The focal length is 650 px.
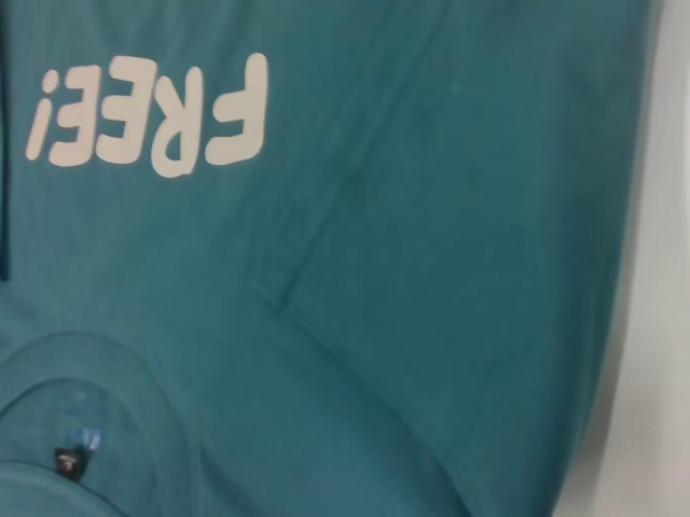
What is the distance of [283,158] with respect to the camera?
0.278 m

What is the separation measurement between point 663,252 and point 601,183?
30mm

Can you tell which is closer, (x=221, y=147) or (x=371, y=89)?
(x=371, y=89)

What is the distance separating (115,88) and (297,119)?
0.122m

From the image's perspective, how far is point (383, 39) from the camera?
0.258 meters

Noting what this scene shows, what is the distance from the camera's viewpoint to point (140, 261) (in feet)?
1.036

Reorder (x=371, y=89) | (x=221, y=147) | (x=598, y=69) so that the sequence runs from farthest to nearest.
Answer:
(x=221, y=147), (x=371, y=89), (x=598, y=69)

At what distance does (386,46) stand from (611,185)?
10.1 centimetres

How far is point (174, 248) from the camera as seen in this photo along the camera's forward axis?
12.00 inches

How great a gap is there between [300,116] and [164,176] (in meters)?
0.081

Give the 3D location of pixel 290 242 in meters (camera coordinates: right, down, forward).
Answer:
(-0.025, -0.008, 0.271)

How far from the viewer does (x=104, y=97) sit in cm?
34.6

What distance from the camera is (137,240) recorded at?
319mm

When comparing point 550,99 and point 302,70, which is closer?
point 550,99

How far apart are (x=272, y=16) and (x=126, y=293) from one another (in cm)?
14.7

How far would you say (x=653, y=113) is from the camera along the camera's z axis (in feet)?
0.700

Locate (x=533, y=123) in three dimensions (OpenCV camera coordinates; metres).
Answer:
(0.063, -0.048, 0.227)

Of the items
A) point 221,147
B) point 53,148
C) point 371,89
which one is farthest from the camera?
point 53,148

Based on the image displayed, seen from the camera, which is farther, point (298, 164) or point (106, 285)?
point (106, 285)

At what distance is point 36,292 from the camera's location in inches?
14.01

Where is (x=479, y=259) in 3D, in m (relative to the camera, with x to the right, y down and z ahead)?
(0.045, -0.001, 0.231)

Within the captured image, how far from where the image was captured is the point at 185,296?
297 mm

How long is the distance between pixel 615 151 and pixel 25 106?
12.86 inches
